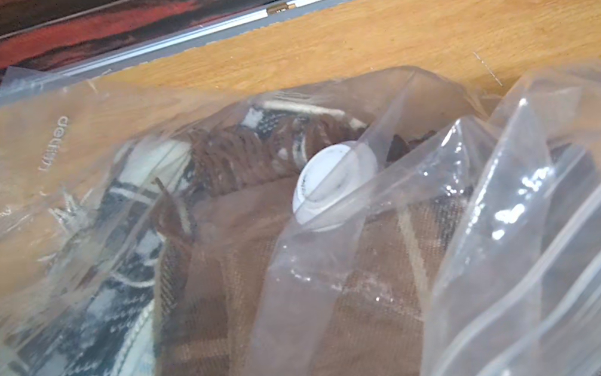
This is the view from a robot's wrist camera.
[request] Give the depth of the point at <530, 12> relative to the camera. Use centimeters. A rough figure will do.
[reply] 37 centimeters.
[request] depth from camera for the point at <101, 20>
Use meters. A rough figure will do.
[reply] 0.51 meters.
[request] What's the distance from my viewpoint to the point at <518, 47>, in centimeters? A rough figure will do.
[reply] 35 centimeters.
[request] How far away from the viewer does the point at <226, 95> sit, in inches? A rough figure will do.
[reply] 17 inches.
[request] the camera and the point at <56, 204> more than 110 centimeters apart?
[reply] Nope.
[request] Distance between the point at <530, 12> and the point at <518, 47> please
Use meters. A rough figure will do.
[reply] 0.05 meters.
